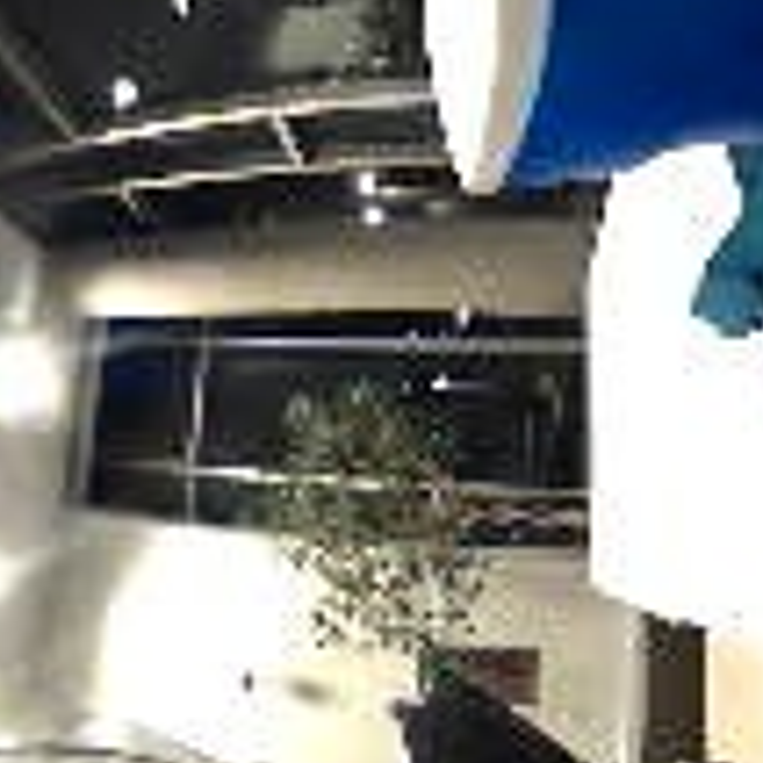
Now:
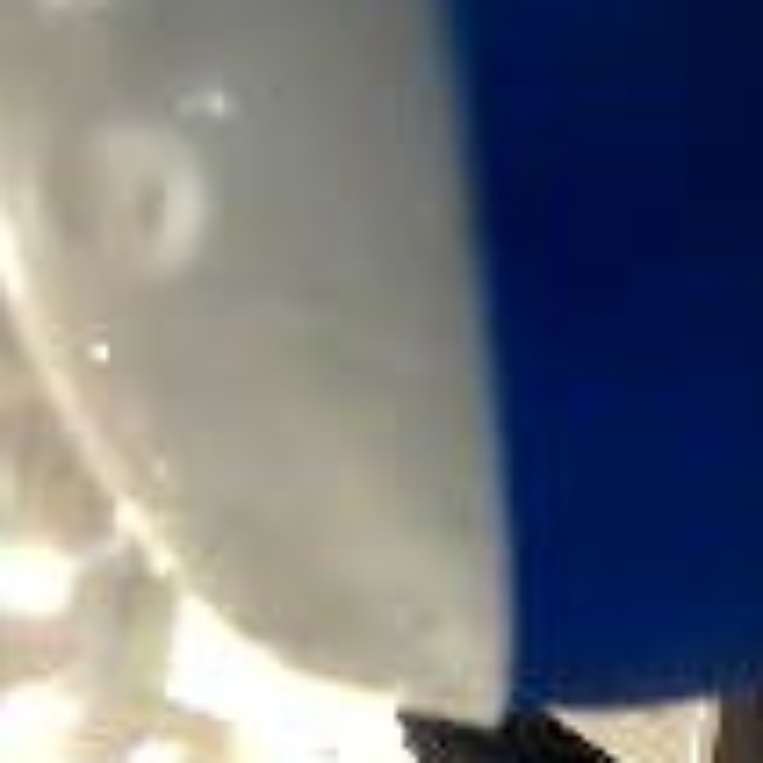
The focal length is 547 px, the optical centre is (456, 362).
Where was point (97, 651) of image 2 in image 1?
[18, 669]
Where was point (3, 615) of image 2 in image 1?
out of view
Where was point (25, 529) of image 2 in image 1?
out of view
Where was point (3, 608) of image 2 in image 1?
out of view
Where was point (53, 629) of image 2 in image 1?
out of view
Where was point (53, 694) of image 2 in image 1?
out of view
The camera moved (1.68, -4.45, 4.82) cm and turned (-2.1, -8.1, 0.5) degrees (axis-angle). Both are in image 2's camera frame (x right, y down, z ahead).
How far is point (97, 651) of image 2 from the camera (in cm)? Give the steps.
Match in image 1: (18, 669)
Lens distortion: too large to triangulate
Estimated depth ≈ 272.9 cm
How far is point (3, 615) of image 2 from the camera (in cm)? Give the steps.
Match in image 1: out of view, so can't triangulate
Estimated depth ≈ 217.2 cm
